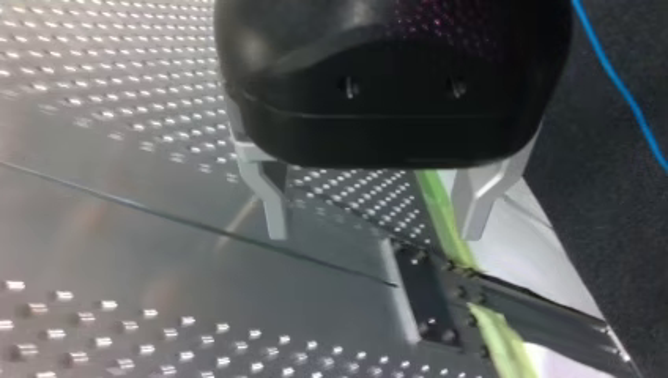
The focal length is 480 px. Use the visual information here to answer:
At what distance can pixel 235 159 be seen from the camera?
0.368 meters

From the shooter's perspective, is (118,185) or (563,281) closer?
(118,185)

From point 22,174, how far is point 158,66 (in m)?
0.164

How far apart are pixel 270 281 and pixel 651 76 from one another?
29.93 inches

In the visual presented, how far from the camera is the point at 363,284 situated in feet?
1.203

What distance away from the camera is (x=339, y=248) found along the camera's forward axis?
1.241ft

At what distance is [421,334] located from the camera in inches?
14.31

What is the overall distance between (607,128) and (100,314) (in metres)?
0.825

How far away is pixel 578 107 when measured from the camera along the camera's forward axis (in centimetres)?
85.2

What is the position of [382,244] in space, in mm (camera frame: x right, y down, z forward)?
(37, 36, 419)

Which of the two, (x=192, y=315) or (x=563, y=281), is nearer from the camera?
(x=192, y=315)

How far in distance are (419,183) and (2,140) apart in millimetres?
400

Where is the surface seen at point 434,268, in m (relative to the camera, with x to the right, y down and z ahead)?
(0.088, 0.060, 0.445)

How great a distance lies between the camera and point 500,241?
1.931 feet

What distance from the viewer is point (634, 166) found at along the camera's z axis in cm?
74.9

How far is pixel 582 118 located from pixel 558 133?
0.045 metres

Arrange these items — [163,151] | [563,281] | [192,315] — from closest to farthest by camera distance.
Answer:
[192,315] → [163,151] → [563,281]

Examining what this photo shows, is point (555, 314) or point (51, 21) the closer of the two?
point (51, 21)

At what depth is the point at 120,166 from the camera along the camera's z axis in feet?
0.968

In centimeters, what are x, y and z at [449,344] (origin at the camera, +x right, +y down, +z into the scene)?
(8.7, 11.1, 37.9)

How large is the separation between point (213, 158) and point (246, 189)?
0.034 meters

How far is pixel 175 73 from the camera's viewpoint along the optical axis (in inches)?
15.44

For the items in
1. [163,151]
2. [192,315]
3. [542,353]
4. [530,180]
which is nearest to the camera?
[192,315]
